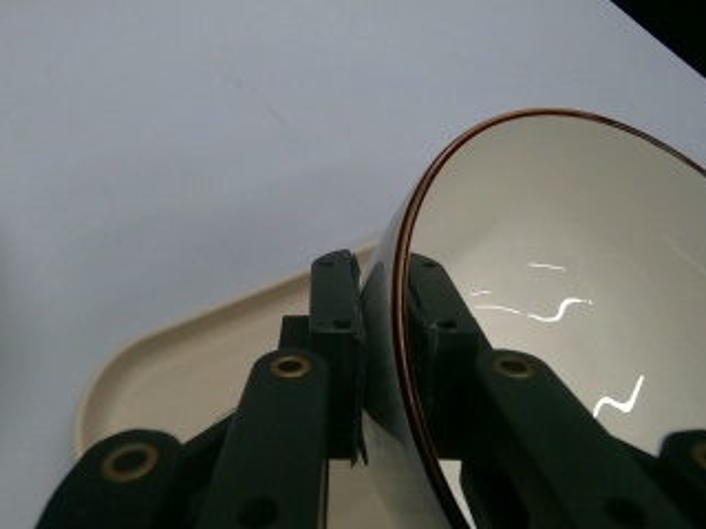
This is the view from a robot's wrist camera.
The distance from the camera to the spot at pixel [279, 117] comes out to 27.0 centimeters.
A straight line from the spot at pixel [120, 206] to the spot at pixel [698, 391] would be 21.5 centimeters long.
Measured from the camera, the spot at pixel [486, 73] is 36.2 centimeters away.
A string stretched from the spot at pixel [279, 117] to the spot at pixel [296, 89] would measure 3.0 centimeters.
